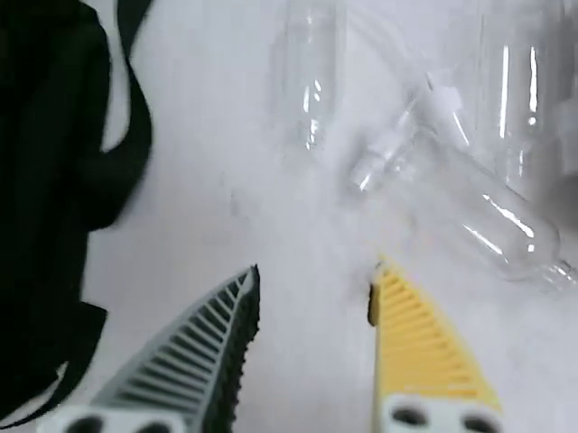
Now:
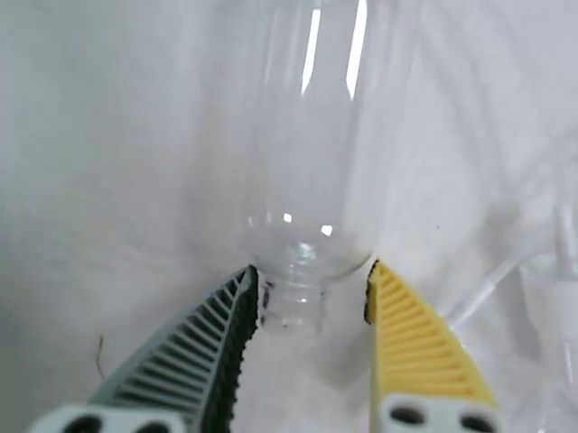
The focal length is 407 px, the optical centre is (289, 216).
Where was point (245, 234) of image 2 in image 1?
[294, 142]
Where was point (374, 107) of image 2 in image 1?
[342, 77]
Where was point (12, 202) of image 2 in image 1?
[196, 155]
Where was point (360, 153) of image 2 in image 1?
[339, 96]
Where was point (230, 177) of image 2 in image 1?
[285, 121]
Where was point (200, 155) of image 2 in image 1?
[272, 115]
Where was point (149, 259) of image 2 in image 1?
[255, 163]
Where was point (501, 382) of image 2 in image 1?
[421, 177]
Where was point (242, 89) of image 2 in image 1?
[286, 85]
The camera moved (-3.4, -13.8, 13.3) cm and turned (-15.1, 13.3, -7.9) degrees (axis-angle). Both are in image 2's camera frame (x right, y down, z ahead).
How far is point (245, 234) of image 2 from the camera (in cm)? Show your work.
In image 1: (294, 142)
Lens distortion: small
Without the rotation = (294, 142) rotated by (15.1, -13.3, 7.9) degrees = (213, 14)
Parallax in y = 14 − 234 = -220 px
Pixels from centre = 14 − 216 = -202 px
Depth = (focal length × move down − pixels from centre × move ahead) ÷ parallax = (407 × (-13.8) − (-202) × 13.3) ÷ (-220) = (-5616.6 − (-2686.6)) ÷ (-220) = -2930 ÷ (-220) = 13.3 cm
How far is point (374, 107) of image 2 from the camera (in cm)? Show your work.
In image 1: (342, 77)
Lens distortion: small
Without the rotation = (342, 77) rotated by (15.1, -13.3, 7.9) degrees = (277, -53)
Parallax in y = -53 − 107 = -160 px
Pixels from centre = -53 − 216 = -269 px
Depth = (focal length × move down − pixels from centre × move ahead) ÷ parallax = (407 × (-13.8) − (-269) × 13.3) ÷ (-160) = (-5616.6 − (-3577.7)) ÷ (-160) = -2038.9 ÷ (-160) = 12.7 cm
